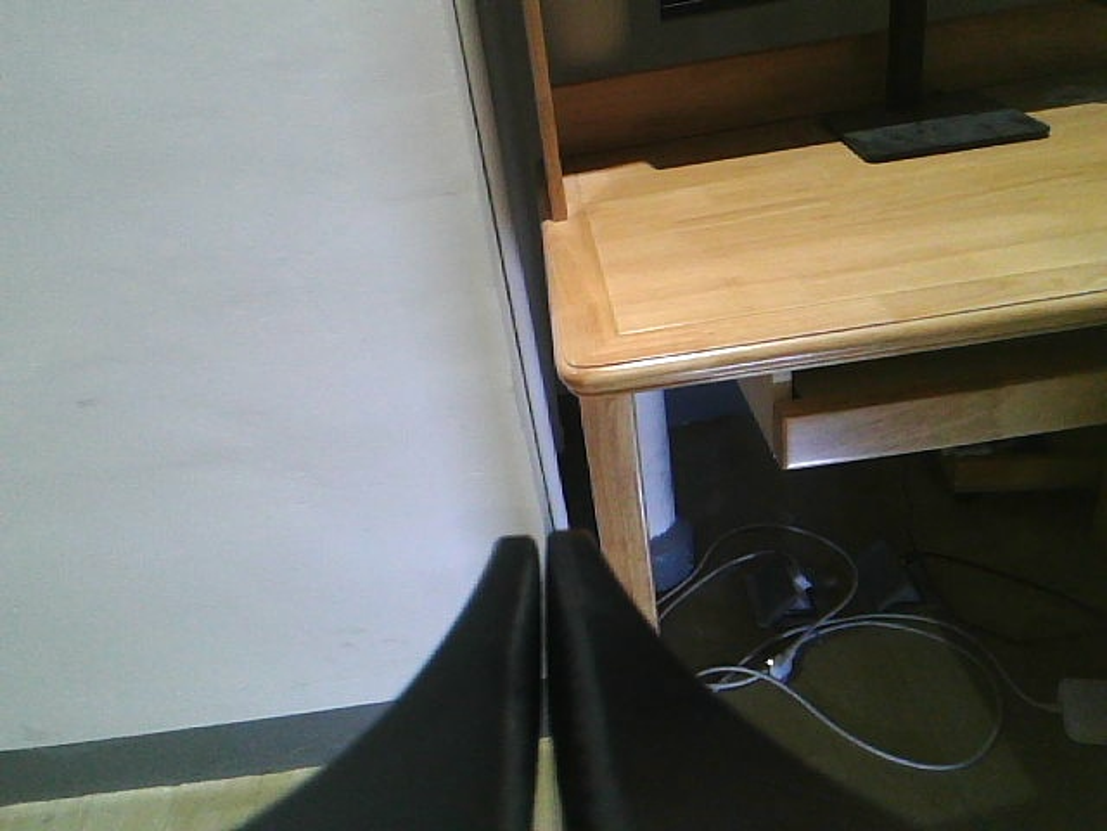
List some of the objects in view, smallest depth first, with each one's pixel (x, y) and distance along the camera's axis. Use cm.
- black monitor stand: [910, 123]; 87.2 cm
- white power cable: [770, 662]; 123.6 cm

